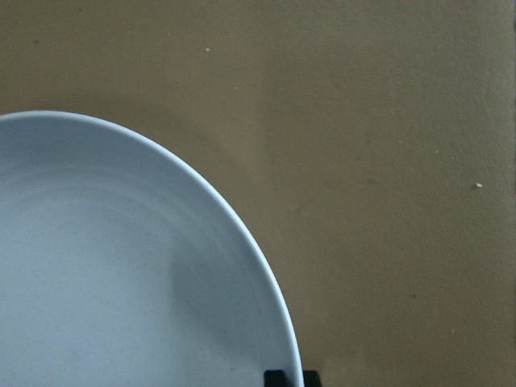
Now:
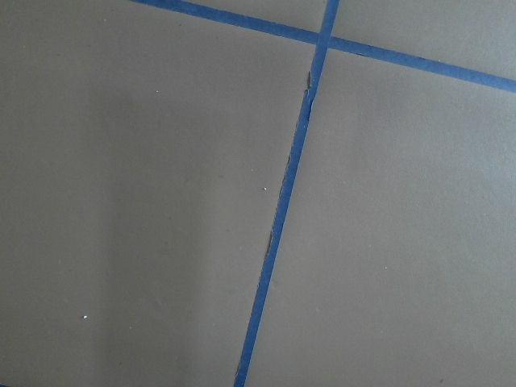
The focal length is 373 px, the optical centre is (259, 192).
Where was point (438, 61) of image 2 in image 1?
out of view
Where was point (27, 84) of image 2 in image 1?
[8, 102]
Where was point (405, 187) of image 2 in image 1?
out of view
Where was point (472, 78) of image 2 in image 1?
out of view
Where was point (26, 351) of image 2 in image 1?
out of view
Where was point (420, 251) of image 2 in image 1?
out of view
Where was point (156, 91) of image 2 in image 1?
[219, 50]
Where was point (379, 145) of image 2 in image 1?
out of view
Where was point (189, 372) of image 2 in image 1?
out of view
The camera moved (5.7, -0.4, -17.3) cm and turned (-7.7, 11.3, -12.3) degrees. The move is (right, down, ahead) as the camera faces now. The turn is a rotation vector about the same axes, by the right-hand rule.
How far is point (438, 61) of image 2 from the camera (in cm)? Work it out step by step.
In image 1: out of view, so can't triangulate
Depth ≈ 32.9 cm
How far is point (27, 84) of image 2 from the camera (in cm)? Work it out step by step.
In image 1: (8, 102)
Lens distortion: small
With the camera's turn undone = (8, 102) rotated by (7.7, -11.3, 12.3) degrees = (-98, -49)
Disparity in y = -49 - 84 = -133 px
Pixels from centre = -49 - 192 = -241 px
Depth = (focal length × move down - pixels from centre × move ahead) / disparity = (373 × (-0.4) - (-241) × (-17.3)) / (-133) = (-149.2 - 4169.3) / (-133) = -4318.5 / (-133) = 32.5 cm
